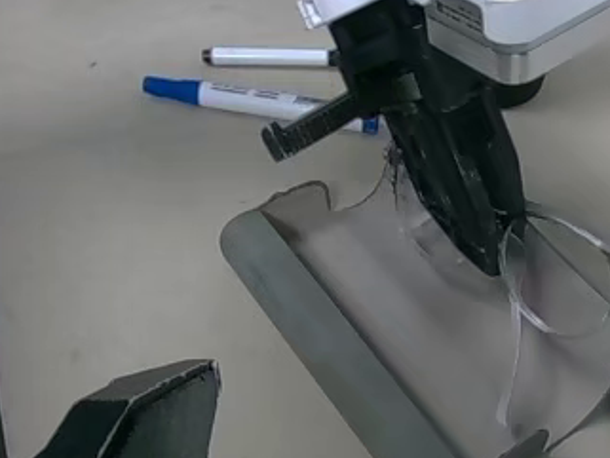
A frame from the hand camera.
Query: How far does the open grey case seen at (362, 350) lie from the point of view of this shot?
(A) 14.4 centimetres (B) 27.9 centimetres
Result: (B)
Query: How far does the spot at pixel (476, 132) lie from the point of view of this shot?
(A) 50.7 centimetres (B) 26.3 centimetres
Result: (B)
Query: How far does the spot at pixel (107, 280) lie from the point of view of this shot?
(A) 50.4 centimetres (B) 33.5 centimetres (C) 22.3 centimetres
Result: (B)
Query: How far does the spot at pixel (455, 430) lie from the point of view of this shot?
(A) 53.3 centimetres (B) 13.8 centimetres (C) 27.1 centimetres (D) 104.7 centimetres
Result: (C)
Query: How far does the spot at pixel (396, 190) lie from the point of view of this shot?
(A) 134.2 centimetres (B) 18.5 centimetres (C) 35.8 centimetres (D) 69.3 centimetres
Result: (C)
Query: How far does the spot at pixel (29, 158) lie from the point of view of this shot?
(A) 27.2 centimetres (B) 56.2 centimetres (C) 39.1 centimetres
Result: (C)
